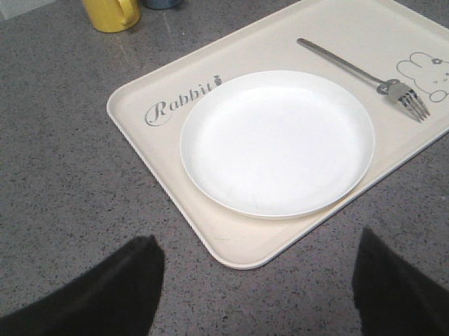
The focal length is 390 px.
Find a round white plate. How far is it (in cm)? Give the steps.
Location: (278, 143)
Edges: (180, 144), (373, 144)
Size in pixels = 373 - 180 = 193 px
Actual size ≈ 18.2 cm
Depth = focal length · actual size / size in pixels = 390 · 18.2 / 193 = 36.8 cm
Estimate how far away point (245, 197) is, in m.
0.355
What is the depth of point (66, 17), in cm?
56.1
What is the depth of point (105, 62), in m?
0.493
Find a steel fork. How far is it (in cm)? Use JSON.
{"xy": [395, 89], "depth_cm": 42.5}
